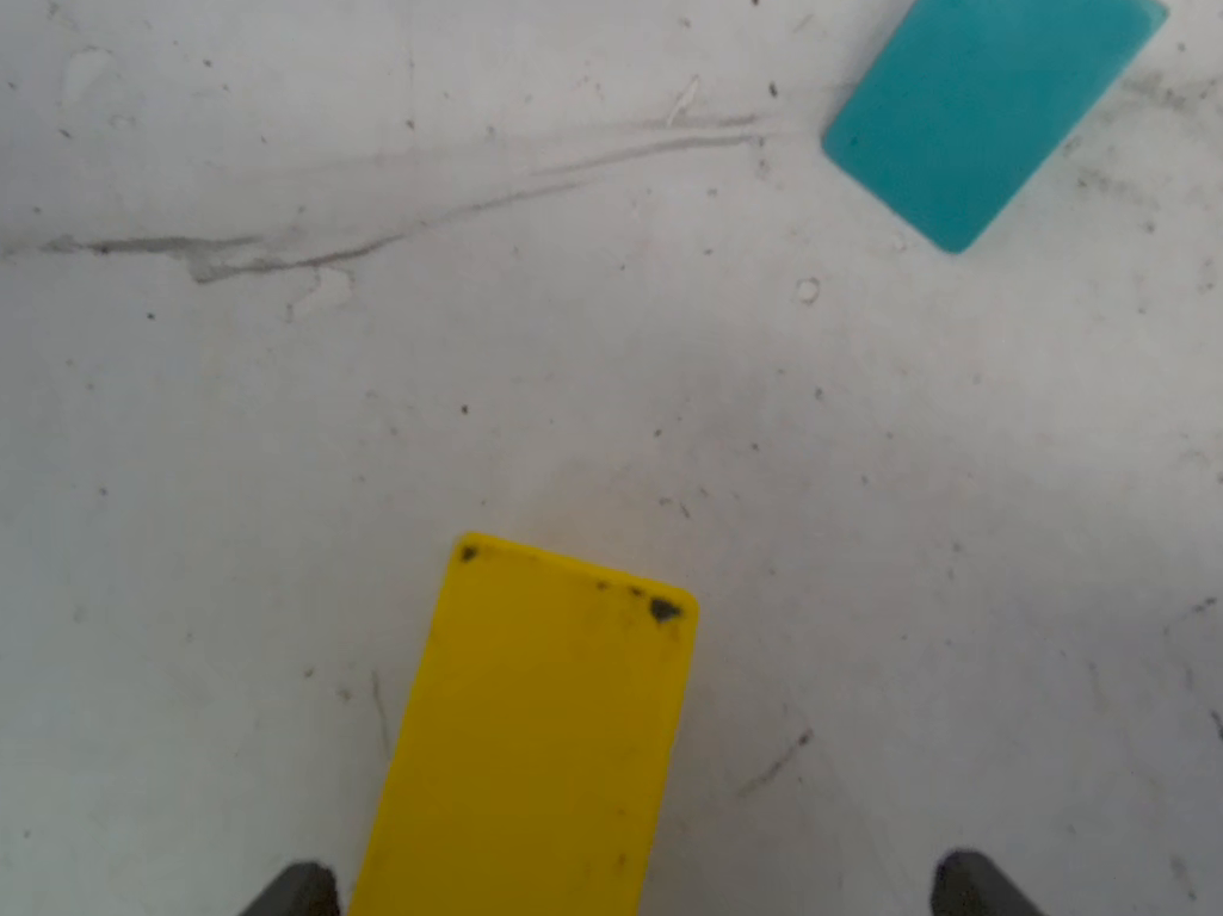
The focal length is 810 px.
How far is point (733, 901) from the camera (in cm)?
10.9
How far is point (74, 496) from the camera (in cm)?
11.8
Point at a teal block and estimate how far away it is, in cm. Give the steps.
Location: (1020, 31)
Opposite edges: (904, 18), (1065, 136)
Span in pixels = √((1065 - 904)² + (136 - 18)²) = 200 px
Actual span ≈ 2.9 cm
Depth = focal length × actual span / span in pixels = 810 × 2.9 / 200 = 11.7 cm
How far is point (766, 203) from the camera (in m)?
0.133
